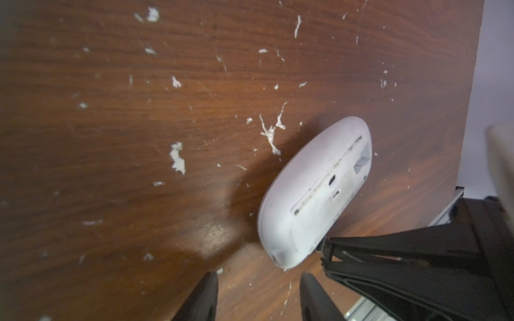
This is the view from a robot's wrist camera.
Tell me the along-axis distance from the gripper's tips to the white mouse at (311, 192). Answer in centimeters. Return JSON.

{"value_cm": 2.6}

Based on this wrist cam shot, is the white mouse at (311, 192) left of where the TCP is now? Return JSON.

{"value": false}

